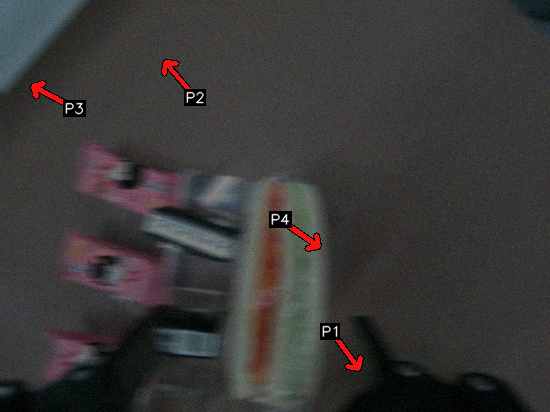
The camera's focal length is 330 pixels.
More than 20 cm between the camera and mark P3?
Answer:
yes
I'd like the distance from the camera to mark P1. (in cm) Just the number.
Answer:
12.7
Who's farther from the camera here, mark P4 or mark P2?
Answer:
mark P2
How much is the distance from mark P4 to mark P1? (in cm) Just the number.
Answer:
9.6
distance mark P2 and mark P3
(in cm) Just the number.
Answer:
17.3
